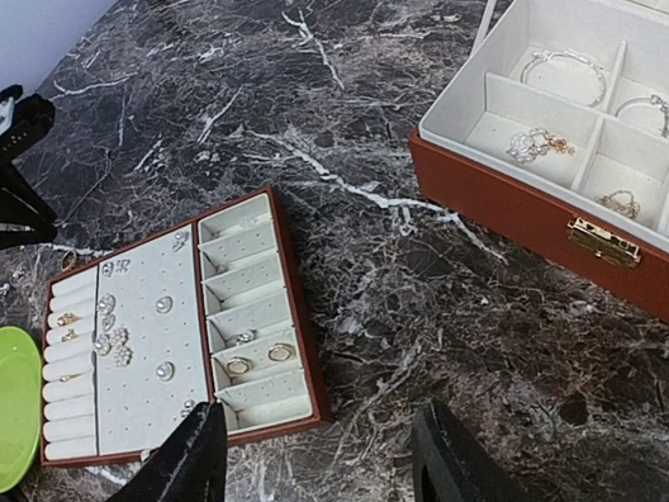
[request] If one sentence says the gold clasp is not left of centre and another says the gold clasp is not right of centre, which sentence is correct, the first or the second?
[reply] the first
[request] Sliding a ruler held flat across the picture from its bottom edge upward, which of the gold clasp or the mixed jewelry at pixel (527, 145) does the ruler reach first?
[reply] the gold clasp
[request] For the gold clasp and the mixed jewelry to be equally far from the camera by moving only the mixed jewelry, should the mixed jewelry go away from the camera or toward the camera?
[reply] toward the camera
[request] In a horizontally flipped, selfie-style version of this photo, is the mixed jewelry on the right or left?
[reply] left
